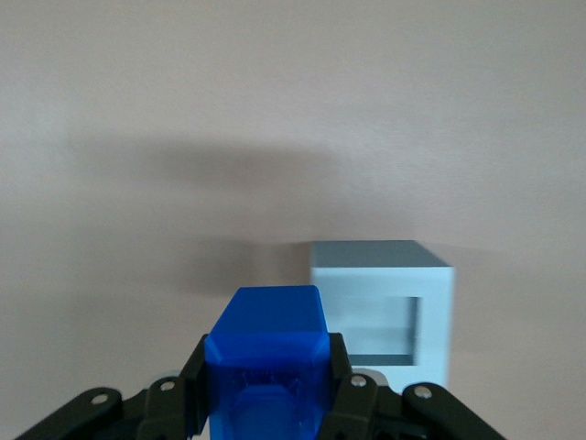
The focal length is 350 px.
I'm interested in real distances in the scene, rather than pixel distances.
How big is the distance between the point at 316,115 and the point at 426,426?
247 millimetres

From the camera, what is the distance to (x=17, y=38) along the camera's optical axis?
0.936ft

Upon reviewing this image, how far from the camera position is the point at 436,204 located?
0.302 meters

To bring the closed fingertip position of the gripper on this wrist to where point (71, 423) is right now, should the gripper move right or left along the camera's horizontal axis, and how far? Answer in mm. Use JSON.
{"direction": "left", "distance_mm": 49}

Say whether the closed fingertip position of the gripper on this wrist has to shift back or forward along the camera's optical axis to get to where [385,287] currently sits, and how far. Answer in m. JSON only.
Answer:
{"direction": "forward", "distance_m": 0.080}

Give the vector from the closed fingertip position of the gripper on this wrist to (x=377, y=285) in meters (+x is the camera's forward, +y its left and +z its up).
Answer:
(0.079, -0.063, 0.010)

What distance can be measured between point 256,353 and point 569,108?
12.75 inches

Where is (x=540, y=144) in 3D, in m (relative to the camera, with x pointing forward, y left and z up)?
(0.295, -0.205, 0.064)

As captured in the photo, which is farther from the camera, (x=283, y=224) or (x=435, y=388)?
(x=283, y=224)

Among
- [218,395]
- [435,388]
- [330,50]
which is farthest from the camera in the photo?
[330,50]

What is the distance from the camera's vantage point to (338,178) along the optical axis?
30.0 cm

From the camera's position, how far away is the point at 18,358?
1.063 ft

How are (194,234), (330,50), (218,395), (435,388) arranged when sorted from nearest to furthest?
(435,388) < (218,395) < (330,50) < (194,234)

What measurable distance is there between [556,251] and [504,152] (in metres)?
0.100

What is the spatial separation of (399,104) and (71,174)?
0.934 ft

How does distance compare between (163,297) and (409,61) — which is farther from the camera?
(163,297)

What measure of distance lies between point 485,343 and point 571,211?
0.453ft

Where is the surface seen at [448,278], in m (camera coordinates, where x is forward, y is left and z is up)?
(0.233, -0.100, -0.038)

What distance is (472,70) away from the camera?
28.6 centimetres

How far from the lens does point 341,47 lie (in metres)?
0.285

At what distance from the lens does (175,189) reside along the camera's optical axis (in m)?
0.302

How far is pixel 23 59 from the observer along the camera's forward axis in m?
0.288

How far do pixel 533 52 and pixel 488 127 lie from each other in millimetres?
68

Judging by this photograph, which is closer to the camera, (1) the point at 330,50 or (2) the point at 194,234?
(1) the point at 330,50

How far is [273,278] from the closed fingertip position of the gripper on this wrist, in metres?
0.158

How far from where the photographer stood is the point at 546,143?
0.966 ft

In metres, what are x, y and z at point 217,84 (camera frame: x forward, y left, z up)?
(0.290, 0.066, 0.112)
